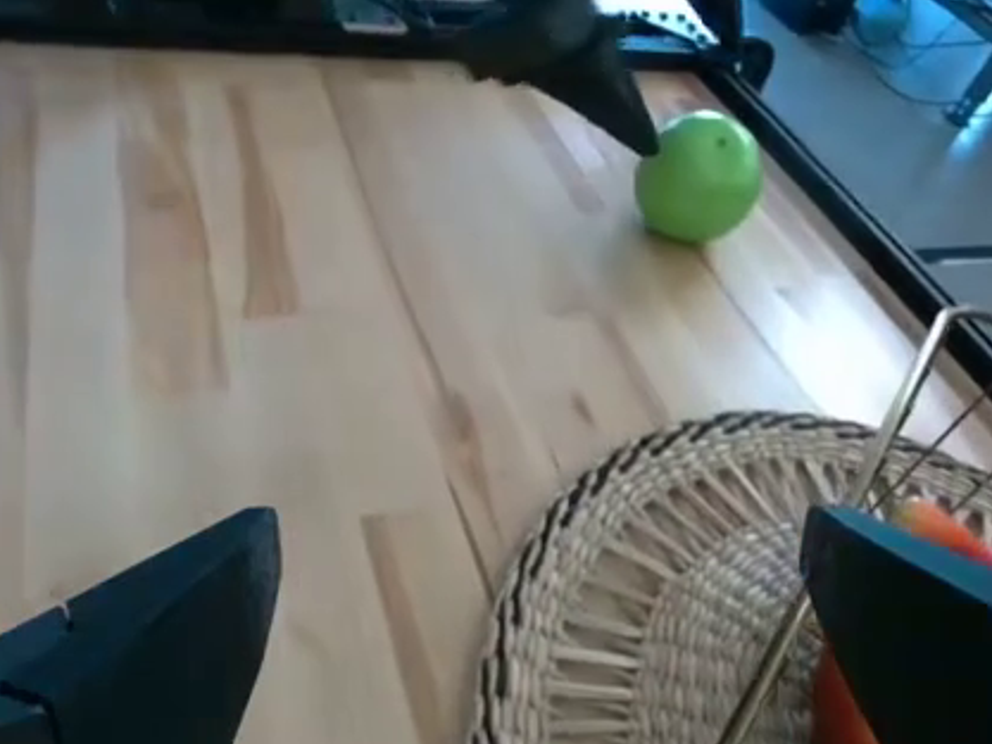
Operator: What's the sideways correction so the jaws line up with the green apple?
Robot: right: 119 mm
Operator: Q: Based on the wrist camera image, which vertical direction must the end effector shift to point directly at the green apple?
Robot: up
Operator: Along the direction of approach, how far does the green apple lie ahead of the tips?
Robot: roughly 407 mm
